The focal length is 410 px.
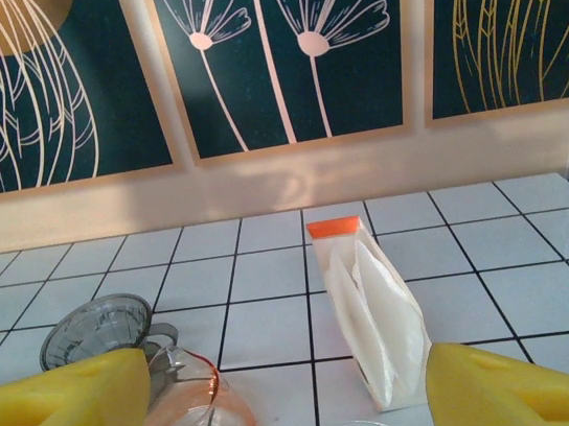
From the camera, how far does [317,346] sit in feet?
1.425

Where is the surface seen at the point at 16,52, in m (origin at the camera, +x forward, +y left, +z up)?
(0.549, 0.364, 0.218)

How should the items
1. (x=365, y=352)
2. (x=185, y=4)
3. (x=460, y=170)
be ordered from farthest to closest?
(x=460, y=170), (x=185, y=4), (x=365, y=352)

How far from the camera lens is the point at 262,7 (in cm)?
52.8

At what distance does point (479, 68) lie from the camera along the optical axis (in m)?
0.571

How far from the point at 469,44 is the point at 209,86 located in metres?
0.355

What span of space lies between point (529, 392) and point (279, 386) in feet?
1.186

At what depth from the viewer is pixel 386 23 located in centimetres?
54.0

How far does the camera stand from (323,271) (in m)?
0.363

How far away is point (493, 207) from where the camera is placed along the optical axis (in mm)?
589

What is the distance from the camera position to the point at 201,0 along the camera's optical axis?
52.1cm

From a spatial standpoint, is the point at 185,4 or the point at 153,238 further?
the point at 153,238

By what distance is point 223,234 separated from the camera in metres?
0.649

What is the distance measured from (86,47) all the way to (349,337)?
50.1cm

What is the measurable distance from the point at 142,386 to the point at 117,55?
563 millimetres

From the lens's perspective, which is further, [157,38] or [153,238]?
[153,238]

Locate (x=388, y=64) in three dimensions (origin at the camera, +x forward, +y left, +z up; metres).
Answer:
(0.566, -0.142, 0.203)

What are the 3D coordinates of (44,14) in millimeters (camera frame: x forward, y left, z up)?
(526, 311, 258)

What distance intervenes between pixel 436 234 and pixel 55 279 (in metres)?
0.562

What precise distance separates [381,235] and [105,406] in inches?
20.98

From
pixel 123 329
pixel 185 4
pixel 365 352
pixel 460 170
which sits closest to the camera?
pixel 365 352

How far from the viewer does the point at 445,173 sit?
0.650 meters

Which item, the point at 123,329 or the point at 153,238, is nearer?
the point at 123,329
